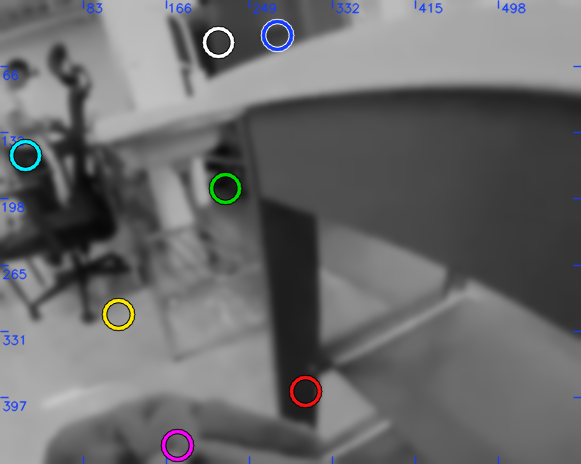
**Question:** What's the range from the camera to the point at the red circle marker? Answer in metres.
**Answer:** 0.4

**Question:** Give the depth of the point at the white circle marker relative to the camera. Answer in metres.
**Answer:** 1.4

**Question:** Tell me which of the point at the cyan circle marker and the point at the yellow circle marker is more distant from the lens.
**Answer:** point at the cyan circle marker

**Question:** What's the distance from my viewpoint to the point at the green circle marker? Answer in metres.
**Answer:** 1.8

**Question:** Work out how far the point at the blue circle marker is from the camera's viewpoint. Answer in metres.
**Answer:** 1.3

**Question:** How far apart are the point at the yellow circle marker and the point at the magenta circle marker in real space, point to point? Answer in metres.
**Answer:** 1.4

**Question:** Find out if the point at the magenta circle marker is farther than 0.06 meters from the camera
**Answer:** yes

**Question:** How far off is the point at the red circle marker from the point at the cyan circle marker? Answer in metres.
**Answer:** 2.7

